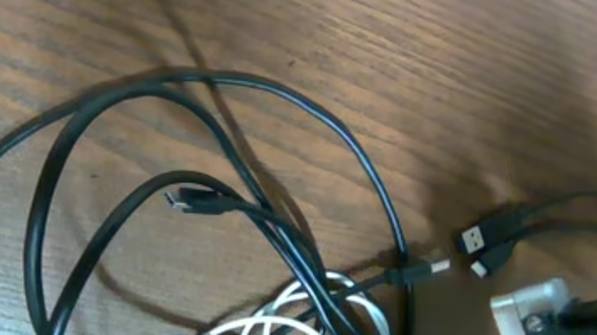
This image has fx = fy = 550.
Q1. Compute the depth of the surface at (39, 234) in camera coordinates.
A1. Approx. 229 millimetres.

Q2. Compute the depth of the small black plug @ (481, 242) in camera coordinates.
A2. Approx. 317 millimetres.

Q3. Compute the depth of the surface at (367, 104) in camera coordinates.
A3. Approx. 297 millimetres.

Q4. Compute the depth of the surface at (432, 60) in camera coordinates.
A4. Approx. 313 millimetres.

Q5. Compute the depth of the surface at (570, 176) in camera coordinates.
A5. Approx. 351 millimetres.

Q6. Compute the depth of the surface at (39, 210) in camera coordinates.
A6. Approx. 230 millimetres.

